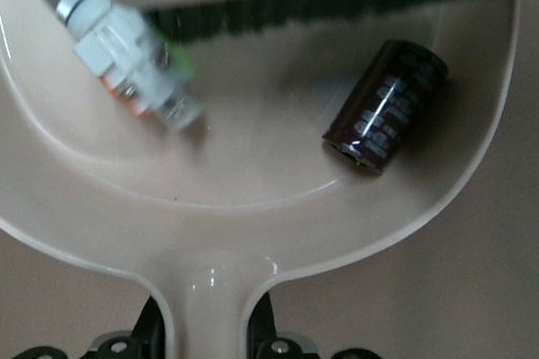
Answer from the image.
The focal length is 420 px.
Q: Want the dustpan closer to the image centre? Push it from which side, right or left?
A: Left.
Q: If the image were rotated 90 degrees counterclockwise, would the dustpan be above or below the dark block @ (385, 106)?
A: Below.
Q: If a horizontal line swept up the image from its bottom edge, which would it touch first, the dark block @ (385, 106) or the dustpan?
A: The dustpan.
